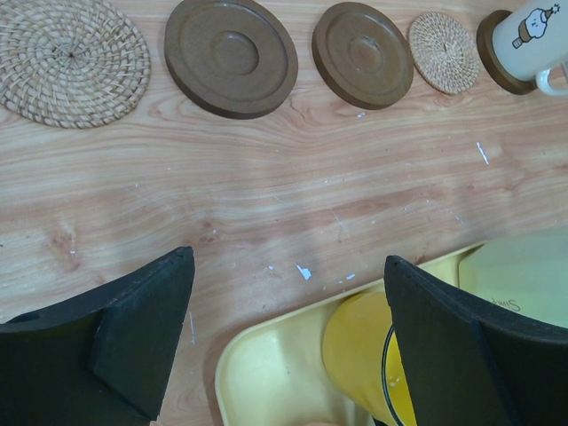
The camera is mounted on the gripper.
Input: Work out which of the spot at 478,352 and the small woven coaster near 444,51 is closer to the camera.
Output: the spot at 478,352
Input: what's the gap in depth from the spot at 110,289 to the large woven coaster near 72,59
Report lengths in cm.
Output: about 14.3 cm
Input: Given the spot at 461,322 and the cream cup near 533,36, return the one farther from the camera.
Output: the cream cup near 533,36
Input: Give the depth of the spot at 177,203 relative to the camera. Report lengths in cm.
Output: about 25.1 cm
